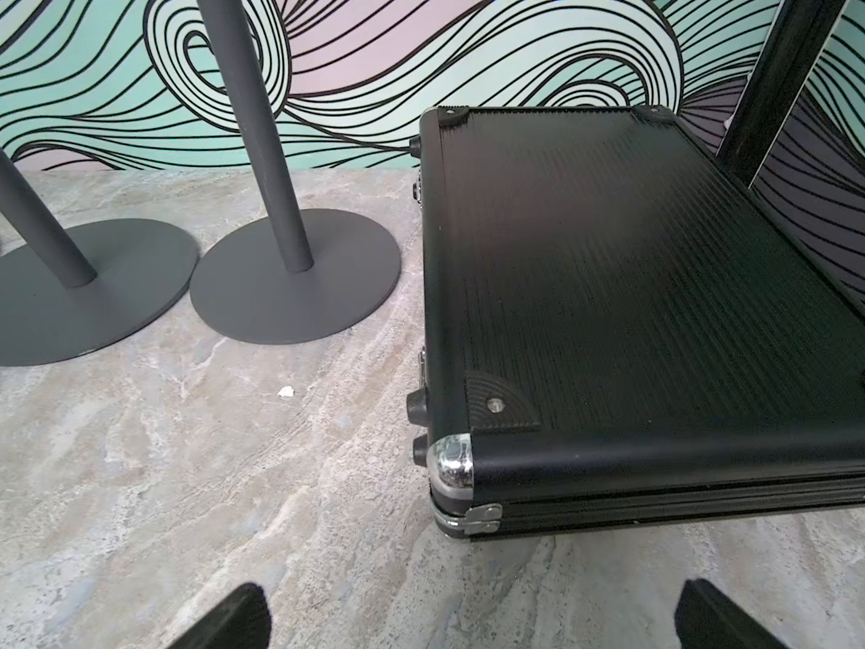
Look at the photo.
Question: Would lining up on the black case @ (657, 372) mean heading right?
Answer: Yes.

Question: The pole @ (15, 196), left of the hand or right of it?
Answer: That's left.

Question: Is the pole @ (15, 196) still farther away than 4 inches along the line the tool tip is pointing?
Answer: Yes.

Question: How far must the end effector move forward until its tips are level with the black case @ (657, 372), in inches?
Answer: Estimated 3.6 inches.

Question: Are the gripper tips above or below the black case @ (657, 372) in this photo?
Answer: In the photo, the gripper tips are below the black case @ (657, 372).

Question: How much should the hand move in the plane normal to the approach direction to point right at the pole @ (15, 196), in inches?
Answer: The gripper should go 9.6 inches left and 2.5 inches up.

